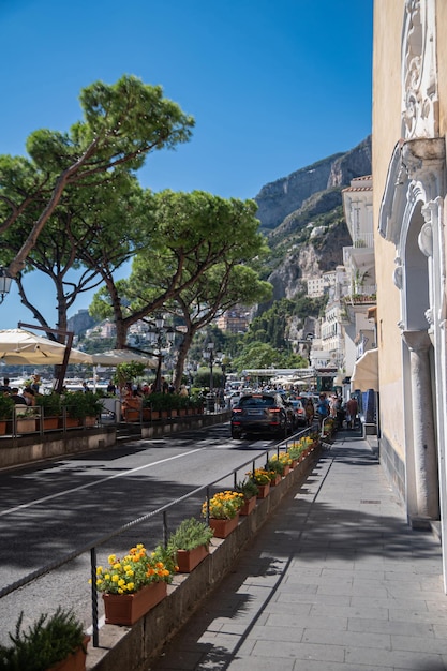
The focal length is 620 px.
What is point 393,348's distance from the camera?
34.7 ft

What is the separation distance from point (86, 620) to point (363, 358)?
11859 millimetres

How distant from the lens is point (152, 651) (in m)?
4.03

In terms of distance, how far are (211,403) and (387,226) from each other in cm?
3184

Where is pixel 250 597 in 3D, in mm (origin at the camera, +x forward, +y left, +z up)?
(5414, -234, -2289)

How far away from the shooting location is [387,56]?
396 inches

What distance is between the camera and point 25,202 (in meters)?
17.7

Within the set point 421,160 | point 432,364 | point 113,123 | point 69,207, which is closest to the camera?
point 421,160

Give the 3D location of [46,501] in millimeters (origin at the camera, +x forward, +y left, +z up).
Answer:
(9609, 2741, -2567)

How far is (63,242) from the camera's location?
87.9ft

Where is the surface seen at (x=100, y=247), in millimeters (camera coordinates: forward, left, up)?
(27750, 5517, 3958)

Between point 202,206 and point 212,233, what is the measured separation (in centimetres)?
138

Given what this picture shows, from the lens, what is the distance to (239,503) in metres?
6.62

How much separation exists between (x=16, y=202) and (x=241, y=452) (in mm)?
12419

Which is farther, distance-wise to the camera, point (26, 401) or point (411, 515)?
point (26, 401)

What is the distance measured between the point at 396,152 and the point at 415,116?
512 millimetres

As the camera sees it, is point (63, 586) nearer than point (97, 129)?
Yes

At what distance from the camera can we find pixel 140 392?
26.4 metres

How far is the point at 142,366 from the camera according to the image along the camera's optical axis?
1061 inches

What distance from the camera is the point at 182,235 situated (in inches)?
1161

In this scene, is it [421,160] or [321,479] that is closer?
[421,160]

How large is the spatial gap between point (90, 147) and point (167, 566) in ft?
50.9

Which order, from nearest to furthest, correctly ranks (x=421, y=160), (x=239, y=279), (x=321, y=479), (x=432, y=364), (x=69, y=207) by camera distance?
1. (x=421, y=160)
2. (x=432, y=364)
3. (x=321, y=479)
4. (x=69, y=207)
5. (x=239, y=279)
